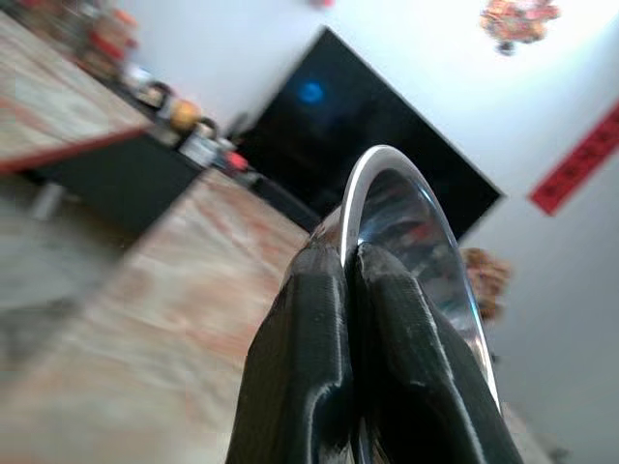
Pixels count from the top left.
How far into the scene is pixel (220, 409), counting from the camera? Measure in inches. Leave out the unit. 11.8
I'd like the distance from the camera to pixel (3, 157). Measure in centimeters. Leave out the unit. 39.3
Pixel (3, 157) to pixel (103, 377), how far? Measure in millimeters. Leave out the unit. 282
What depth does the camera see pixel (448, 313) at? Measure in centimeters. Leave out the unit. 21.6
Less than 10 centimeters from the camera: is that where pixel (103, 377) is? Nope.
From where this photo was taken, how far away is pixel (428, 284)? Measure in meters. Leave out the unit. 0.219
